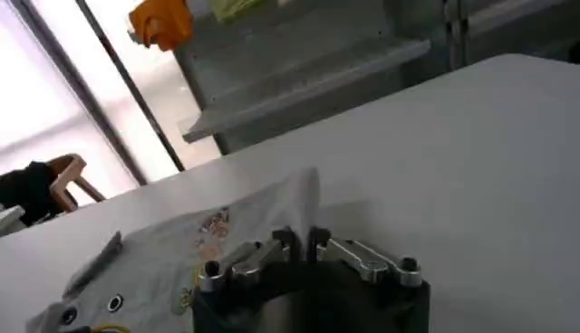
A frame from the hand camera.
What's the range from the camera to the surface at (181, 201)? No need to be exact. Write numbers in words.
forty-five centimetres
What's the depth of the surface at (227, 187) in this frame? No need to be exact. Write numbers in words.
forty-three centimetres
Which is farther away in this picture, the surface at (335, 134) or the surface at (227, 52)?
the surface at (227, 52)
